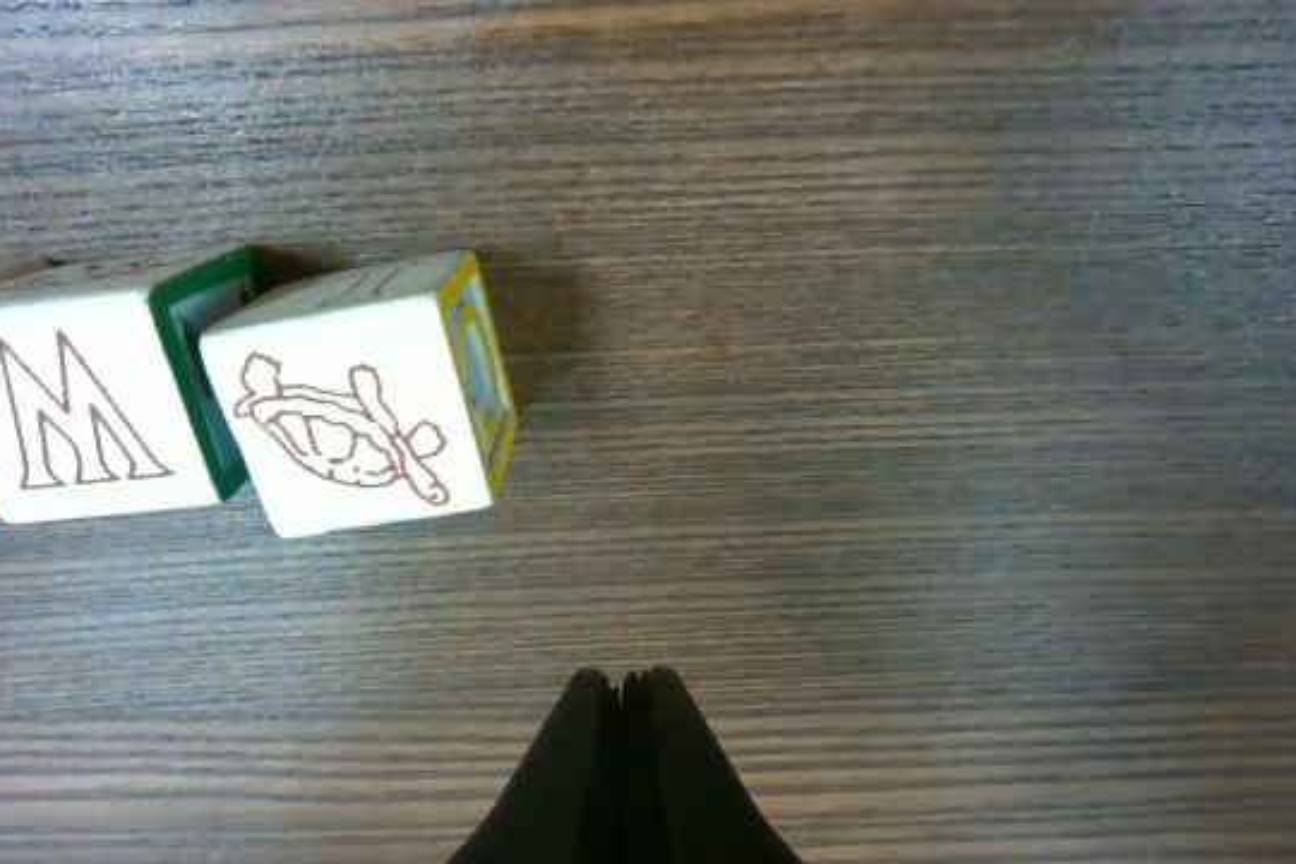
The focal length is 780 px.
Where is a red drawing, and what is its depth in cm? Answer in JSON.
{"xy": [332, 428], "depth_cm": 9.7}
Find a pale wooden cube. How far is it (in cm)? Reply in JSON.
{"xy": [354, 363], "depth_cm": 9.4}
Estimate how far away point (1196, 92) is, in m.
0.109
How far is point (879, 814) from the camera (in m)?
0.170
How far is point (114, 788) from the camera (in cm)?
16.5
